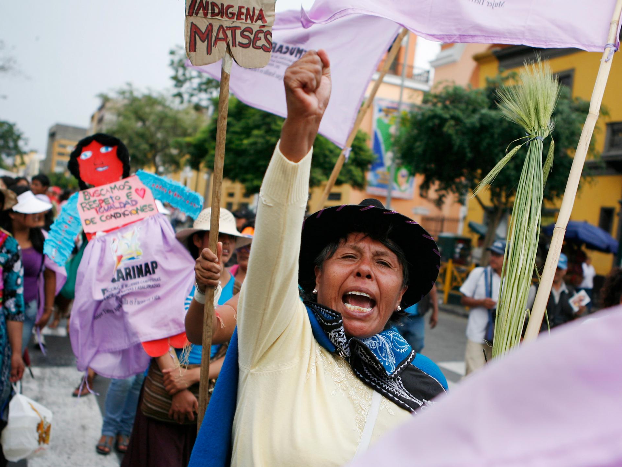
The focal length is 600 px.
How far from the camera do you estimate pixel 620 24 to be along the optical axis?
1.90 metres

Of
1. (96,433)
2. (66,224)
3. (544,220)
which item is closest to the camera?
(66,224)

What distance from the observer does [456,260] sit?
17.6m

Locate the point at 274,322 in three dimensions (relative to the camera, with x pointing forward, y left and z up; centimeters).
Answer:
(154, 9, -22)

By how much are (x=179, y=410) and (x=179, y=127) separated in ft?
113

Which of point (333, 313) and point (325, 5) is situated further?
point (325, 5)

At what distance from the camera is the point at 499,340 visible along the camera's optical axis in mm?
1625

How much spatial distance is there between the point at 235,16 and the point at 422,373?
1.28 metres

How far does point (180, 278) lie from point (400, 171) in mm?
29965

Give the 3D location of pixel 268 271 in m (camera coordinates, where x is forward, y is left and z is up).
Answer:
(1.46, 0.10, -0.09)

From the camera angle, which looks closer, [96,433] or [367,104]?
[367,104]

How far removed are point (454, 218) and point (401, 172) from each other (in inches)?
292

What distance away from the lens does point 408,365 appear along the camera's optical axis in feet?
6.21

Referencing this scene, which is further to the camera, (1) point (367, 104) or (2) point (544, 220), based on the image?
(2) point (544, 220)

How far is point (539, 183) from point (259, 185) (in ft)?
60.2

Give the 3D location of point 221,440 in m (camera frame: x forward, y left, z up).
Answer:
(1.67, 0.24, -0.56)

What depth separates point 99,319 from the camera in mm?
3533

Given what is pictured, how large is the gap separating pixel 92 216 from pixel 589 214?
18.2 metres

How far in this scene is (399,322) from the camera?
215 cm

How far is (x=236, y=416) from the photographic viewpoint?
1.66m

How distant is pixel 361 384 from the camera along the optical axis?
1689mm

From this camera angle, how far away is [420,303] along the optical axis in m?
5.87

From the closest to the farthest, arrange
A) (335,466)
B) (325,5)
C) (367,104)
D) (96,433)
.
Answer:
(335,466) < (325,5) < (367,104) < (96,433)
